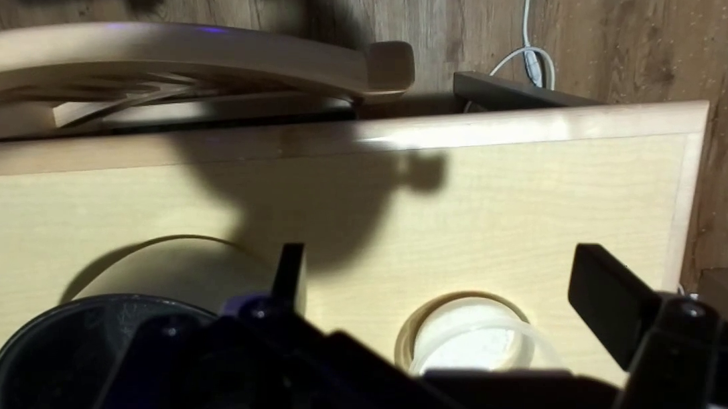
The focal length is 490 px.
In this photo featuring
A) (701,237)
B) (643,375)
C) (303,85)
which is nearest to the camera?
(643,375)

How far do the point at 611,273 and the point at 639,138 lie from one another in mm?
383

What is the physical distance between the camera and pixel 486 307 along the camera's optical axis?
0.504 meters

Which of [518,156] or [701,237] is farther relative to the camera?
[701,237]

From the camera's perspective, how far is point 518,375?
0.330ft

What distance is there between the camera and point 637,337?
12.5 cm

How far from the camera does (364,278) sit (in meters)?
0.495

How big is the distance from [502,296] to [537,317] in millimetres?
47

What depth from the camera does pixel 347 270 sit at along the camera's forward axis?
0.491m

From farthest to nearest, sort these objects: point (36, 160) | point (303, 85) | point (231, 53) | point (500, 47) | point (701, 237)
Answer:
point (701, 237) → point (500, 47) → point (36, 160) → point (303, 85) → point (231, 53)

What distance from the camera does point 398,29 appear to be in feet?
3.824

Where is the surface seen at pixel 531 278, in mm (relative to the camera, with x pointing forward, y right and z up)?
(506, 169, -75)

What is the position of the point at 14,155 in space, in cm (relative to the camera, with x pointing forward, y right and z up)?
(44.0, -32.1, 4.5)

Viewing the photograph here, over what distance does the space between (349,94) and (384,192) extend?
144 mm

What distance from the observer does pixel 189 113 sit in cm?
56.5

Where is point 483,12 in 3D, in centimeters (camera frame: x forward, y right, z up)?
(116.4, 27.7, 45.0)

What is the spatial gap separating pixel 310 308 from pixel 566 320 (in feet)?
0.881

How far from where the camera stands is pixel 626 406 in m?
0.083

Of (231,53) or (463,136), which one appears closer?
(231,53)

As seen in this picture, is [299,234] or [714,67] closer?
[299,234]

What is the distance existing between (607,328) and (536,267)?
1.244 ft

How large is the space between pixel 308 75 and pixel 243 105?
0.850 ft

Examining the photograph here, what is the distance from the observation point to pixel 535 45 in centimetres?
120.6
